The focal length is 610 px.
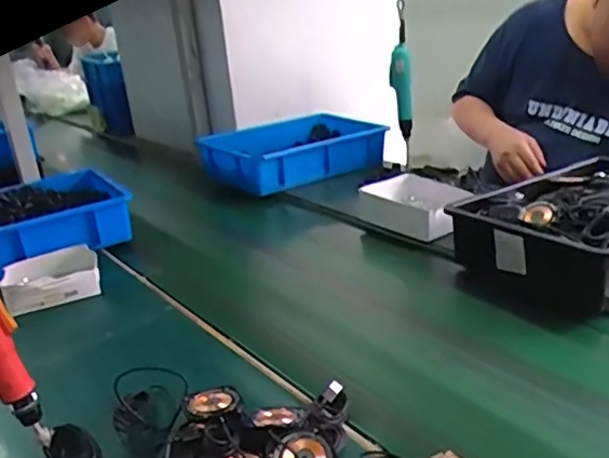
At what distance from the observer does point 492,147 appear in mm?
1360

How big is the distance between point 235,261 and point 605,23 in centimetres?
88.3

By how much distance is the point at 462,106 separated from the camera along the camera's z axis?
150.3 centimetres

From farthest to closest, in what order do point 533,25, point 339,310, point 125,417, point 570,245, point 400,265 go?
1. point 533,25
2. point 339,310
3. point 400,265
4. point 570,245
5. point 125,417

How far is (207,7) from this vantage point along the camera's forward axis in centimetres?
157.7

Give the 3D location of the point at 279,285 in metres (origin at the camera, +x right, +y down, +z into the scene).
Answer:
(-0.056, 0.125, 1.353)

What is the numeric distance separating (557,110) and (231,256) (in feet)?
2.604

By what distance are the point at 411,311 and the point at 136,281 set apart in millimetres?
515

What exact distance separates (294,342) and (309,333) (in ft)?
0.129

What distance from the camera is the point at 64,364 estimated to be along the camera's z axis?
32.77 inches

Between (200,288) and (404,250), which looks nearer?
(404,250)

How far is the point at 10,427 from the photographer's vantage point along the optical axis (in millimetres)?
685

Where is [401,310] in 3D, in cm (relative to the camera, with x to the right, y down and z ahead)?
(18.8, 15.9, 119.8)

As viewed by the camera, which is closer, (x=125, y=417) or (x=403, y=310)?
(x=125, y=417)

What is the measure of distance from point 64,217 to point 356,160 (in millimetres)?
687

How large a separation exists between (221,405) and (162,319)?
0.842ft

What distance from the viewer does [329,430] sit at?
0.610 m

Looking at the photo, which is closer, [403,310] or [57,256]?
[57,256]

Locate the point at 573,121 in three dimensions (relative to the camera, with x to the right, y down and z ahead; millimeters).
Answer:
(582, -232, 1328)

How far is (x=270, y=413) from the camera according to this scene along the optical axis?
0.627 m

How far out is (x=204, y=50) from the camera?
65.19 inches

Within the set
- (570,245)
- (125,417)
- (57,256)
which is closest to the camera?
(125,417)

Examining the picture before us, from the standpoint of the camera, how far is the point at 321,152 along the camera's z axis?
140.4 cm
